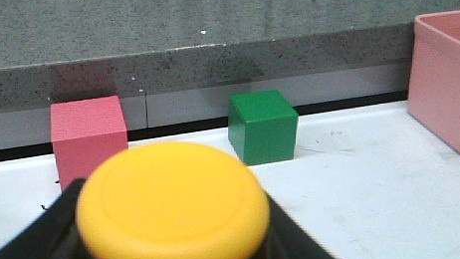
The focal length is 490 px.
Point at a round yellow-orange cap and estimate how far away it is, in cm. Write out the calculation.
Pixel: (173, 213)
Edges: (77, 214), (268, 214)
Size in the image = 268 - 77 = 191 px
Actual size ~ 3.7 cm
Depth = focal length * actual size / size in the image = 490 * 3.7 / 191 = 9.5 cm
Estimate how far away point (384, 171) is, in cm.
42.9
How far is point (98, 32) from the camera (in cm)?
48.2
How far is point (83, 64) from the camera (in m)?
0.43
